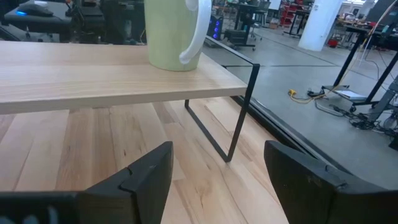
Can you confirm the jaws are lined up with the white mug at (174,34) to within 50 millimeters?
No.
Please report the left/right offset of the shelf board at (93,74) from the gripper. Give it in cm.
13.9 centimeters to the left or so.
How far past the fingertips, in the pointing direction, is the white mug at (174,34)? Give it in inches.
7.2 inches forward.
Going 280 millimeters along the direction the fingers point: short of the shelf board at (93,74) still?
No.
